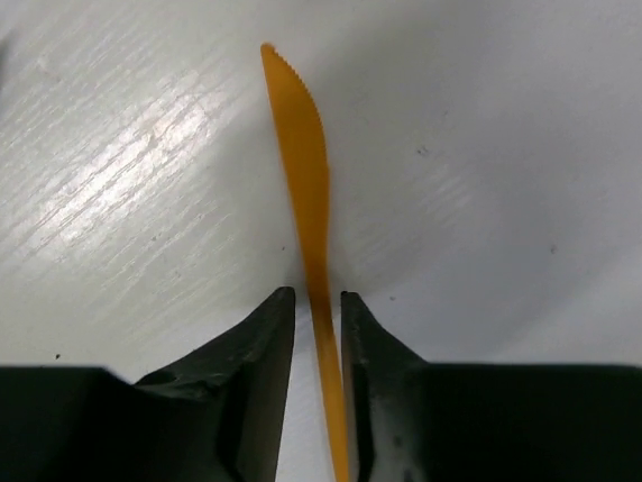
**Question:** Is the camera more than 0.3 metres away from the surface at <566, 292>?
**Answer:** no

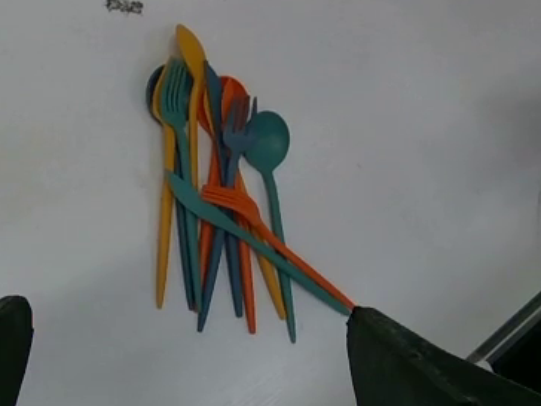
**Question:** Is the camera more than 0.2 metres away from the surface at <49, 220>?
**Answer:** yes

